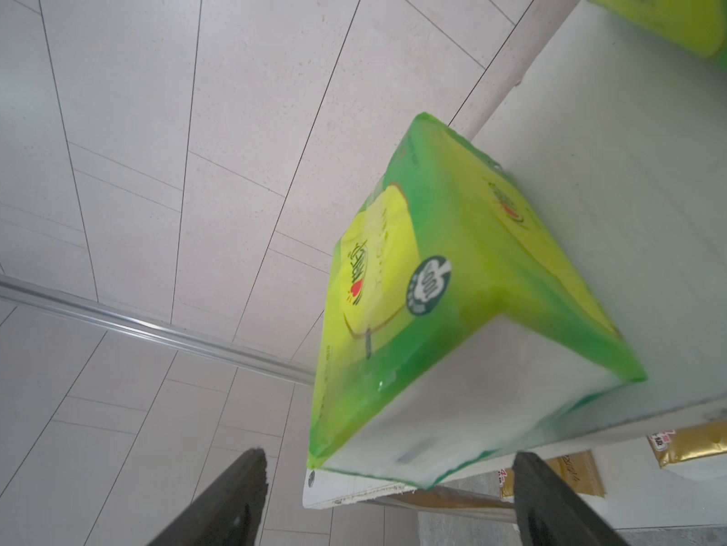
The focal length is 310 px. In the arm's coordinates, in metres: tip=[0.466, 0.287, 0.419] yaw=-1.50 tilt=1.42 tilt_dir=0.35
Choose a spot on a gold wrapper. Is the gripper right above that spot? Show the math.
Gold wrapper: at (678, 448)
Spot straight below the gripper: (517, 489)
Offset right in the picture ≈ -0.020 m (as if seen from straight overhead; perspective puts the point's pixel right of the landing spot)
Offset up in the picture ≈ 0.056 m
Picture right, in the arm's axes = (cos(yaw), sin(yaw)) = (cos(-1.50), sin(-1.50)) = (0.071, -0.997)
Picture up, in the arm's axes = (-sin(yaw), cos(yaw)) = (0.997, 0.071)
Move = offset right * picture right + offset up * picture up = -0.020 * (0.071, -0.997) + 0.056 * (0.997, 0.071) = (0.054, 0.024) m
New position = tip + move = (0.466, 0.287) + (0.054, 0.024) = (0.520, 0.311) m
Distance to move = sqrt(0.054^2 + 0.024^2) = 0.059 m
Lined up (within 0.02 m)? 0.059 >= 0.02, so no
